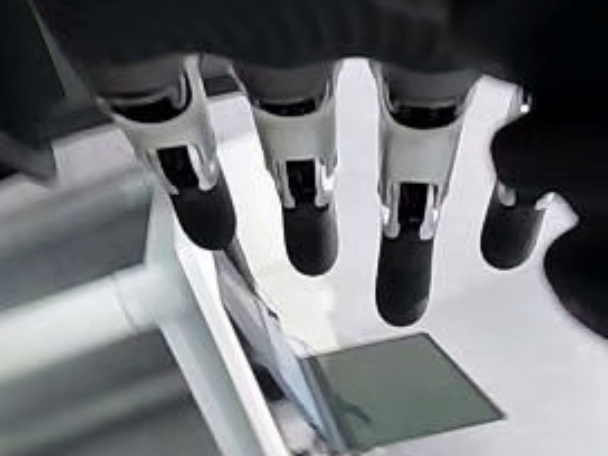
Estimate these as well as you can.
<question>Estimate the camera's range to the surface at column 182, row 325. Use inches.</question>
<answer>30.9in</answer>
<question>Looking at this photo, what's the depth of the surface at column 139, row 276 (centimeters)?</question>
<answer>77.7cm</answer>
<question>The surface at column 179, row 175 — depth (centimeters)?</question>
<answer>15.7cm</answer>
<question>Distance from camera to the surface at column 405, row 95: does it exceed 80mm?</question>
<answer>Yes</answer>
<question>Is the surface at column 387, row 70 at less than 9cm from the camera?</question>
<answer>No</answer>
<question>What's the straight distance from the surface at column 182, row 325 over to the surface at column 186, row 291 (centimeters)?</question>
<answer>4.3cm</answer>
